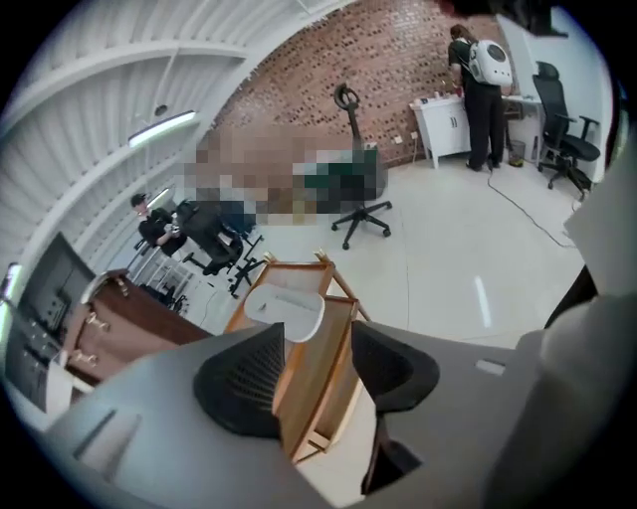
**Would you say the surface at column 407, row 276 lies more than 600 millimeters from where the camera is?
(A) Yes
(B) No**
A

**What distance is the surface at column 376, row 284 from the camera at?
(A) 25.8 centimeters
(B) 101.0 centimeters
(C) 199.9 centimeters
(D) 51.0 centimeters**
B

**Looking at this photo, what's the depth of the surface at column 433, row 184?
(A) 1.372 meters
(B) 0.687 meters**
A

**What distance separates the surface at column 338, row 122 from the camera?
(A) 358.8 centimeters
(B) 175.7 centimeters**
B

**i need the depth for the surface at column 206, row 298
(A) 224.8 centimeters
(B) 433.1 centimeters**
A

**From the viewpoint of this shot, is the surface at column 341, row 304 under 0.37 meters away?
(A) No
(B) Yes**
A

